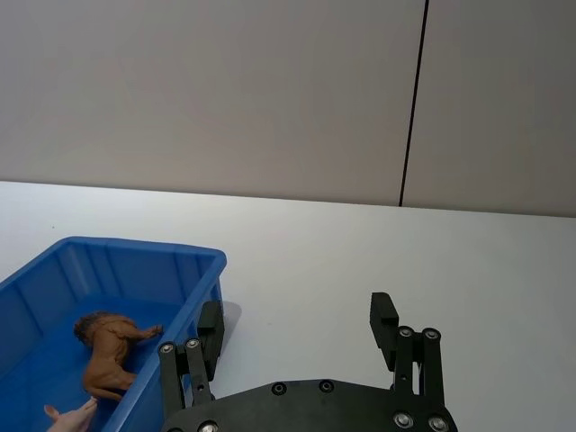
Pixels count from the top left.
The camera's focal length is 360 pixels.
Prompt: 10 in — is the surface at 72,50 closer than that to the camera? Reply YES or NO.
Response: NO

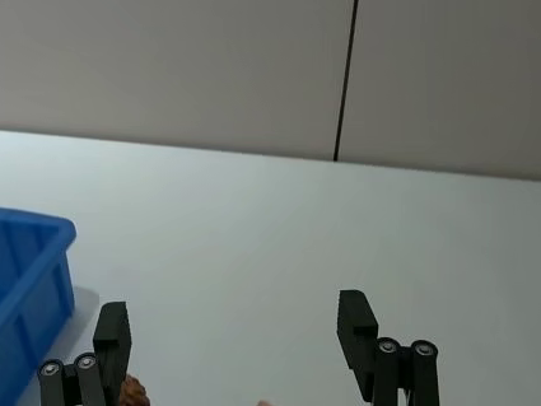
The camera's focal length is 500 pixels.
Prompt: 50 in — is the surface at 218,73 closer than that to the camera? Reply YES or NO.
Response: YES

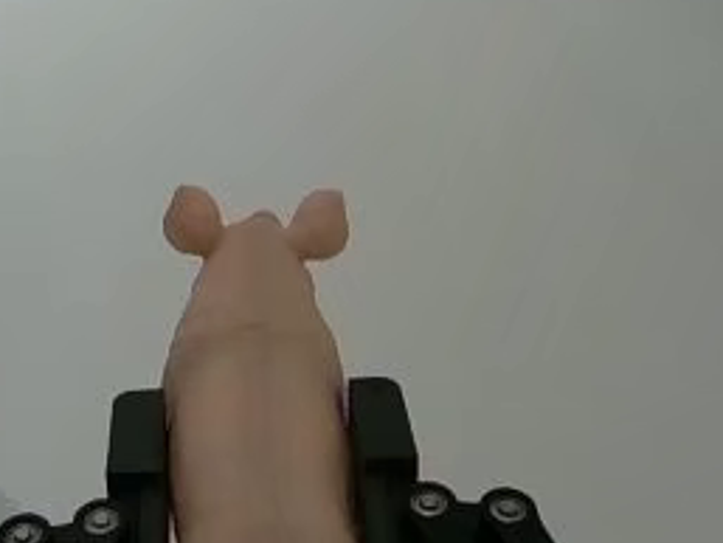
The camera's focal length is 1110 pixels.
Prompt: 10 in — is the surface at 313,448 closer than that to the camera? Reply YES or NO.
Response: YES

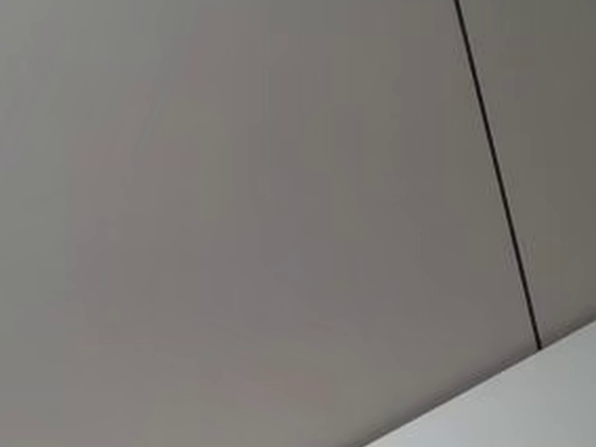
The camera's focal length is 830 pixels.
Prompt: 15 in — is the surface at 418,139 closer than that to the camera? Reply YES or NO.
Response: NO

